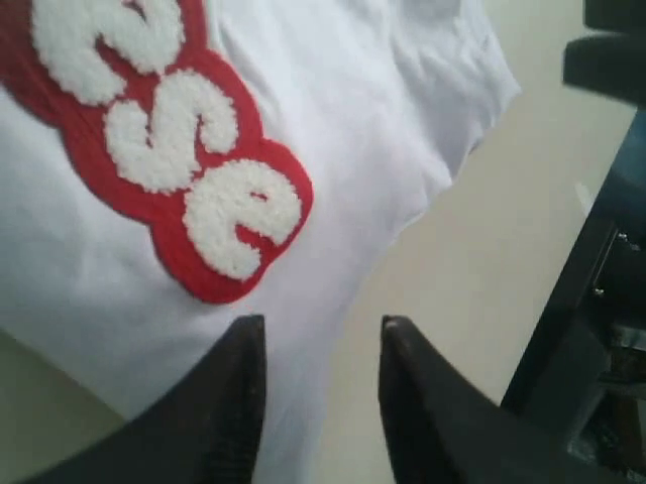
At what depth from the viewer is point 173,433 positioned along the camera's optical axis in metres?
0.07

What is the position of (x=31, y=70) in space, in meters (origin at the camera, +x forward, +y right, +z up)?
(0.133, -0.077, 0.040)

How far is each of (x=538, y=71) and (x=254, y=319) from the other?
1.287ft

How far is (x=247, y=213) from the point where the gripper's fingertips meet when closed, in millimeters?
75

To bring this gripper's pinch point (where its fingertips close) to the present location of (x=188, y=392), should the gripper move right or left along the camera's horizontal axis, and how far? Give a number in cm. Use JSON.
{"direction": "left", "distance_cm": 2.3}

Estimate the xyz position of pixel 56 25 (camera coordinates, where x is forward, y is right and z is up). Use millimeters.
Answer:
(136, -72, 52)

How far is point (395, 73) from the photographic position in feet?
0.86

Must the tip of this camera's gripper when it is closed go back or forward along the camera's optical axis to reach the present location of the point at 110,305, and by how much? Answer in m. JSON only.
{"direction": "forward", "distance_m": 0.039}

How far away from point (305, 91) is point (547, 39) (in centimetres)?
30.7

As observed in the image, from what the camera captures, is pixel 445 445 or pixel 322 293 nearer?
pixel 445 445

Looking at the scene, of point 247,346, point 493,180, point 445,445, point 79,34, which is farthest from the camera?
point 493,180

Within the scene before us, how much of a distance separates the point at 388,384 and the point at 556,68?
1.380 ft

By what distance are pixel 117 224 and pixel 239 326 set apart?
67mm

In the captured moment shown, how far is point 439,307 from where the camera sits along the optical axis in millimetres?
345

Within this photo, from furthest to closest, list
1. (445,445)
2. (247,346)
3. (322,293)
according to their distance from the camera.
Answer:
(322,293) → (247,346) → (445,445)

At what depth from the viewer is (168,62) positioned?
0.16 m

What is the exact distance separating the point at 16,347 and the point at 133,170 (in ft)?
0.26

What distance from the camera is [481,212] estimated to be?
1.227 feet

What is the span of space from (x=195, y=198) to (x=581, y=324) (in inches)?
16.41

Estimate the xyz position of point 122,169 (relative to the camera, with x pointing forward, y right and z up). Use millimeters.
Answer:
(152, -60, 15)

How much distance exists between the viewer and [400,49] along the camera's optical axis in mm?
268

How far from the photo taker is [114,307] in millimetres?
159

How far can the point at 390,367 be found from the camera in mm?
106

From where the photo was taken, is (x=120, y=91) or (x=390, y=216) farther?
(x=390, y=216)

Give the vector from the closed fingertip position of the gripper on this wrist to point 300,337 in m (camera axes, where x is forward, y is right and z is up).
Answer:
(0.095, -0.011, -0.019)

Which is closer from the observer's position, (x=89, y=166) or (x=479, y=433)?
(x=479, y=433)

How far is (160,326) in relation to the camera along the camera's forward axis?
0.554ft
